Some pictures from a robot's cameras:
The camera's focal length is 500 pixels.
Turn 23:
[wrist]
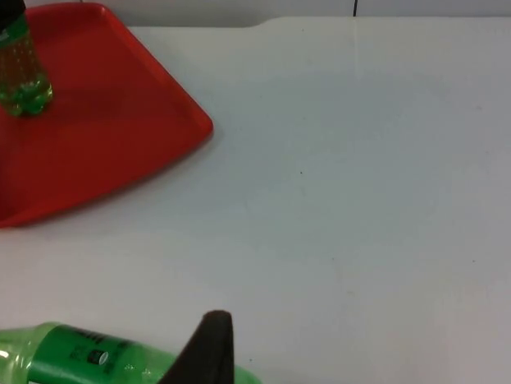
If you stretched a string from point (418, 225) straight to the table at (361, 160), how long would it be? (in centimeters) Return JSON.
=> {"value_cm": 9.7}
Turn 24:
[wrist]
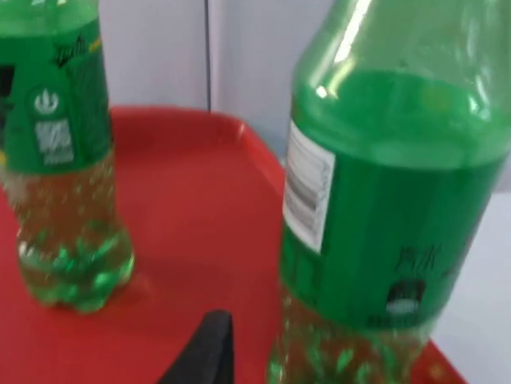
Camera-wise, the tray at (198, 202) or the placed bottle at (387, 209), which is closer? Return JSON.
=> {"value": "placed bottle"}
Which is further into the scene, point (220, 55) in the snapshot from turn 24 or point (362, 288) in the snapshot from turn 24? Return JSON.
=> {"value": "point (220, 55) in the snapshot from turn 24"}
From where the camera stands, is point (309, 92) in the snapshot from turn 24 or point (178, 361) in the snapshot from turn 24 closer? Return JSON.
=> {"value": "point (178, 361) in the snapshot from turn 24"}
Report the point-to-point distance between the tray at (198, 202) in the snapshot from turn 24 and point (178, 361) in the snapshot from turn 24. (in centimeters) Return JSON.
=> {"value_cm": 27.9}
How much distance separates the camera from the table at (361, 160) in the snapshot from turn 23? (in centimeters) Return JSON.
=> {"value_cm": 53.7}
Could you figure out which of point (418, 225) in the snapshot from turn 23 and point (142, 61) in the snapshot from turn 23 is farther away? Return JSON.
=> {"value": "point (142, 61) in the snapshot from turn 23"}
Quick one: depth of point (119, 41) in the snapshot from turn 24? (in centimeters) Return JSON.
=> {"value_cm": 43.2}
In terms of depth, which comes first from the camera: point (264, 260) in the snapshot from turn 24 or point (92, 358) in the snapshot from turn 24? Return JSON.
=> {"value": "point (92, 358) in the snapshot from turn 24"}
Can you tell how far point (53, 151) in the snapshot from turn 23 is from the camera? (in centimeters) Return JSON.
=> {"value_cm": 56.2}
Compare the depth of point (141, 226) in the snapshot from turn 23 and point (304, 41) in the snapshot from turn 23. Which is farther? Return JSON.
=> {"value": "point (304, 41) in the snapshot from turn 23"}
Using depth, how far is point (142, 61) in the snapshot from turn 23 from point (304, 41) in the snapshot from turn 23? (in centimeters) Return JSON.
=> {"value_cm": 21.7}
